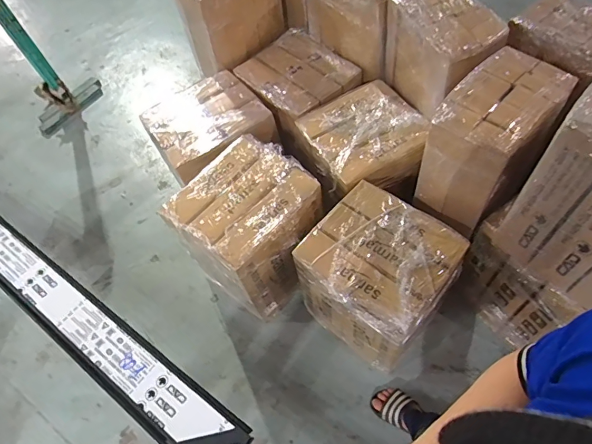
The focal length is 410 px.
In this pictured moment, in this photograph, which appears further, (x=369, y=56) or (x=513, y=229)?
(x=369, y=56)

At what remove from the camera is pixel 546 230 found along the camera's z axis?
3.242ft

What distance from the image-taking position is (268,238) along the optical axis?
1.286 metres

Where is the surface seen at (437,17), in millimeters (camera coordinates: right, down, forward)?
(466, -674, 1323)

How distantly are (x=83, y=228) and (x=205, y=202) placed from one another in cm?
92.7

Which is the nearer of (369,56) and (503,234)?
(503,234)

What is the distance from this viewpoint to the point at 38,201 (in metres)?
2.121

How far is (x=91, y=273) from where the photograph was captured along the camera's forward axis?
6.155 feet

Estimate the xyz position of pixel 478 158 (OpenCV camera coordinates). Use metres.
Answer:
(0.483, -0.168, 1.055)

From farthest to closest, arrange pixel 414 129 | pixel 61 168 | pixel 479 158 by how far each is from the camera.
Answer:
pixel 61 168 → pixel 414 129 → pixel 479 158

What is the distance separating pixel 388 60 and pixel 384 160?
47.8 centimetres

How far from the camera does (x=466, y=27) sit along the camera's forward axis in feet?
4.238

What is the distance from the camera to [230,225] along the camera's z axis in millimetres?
1304

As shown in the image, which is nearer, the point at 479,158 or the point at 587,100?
the point at 587,100

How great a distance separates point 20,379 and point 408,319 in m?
1.469

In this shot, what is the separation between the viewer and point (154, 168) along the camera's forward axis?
2.147 m

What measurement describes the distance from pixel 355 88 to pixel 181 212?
869 millimetres

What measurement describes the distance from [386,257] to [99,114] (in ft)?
6.474

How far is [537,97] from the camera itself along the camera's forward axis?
1072 millimetres

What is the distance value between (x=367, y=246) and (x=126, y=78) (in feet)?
6.737

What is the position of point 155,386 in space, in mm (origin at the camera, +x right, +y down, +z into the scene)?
(-208, 244, 624)

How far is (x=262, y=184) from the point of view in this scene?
4.548ft

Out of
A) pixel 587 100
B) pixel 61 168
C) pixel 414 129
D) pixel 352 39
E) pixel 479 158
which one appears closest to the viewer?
pixel 587 100
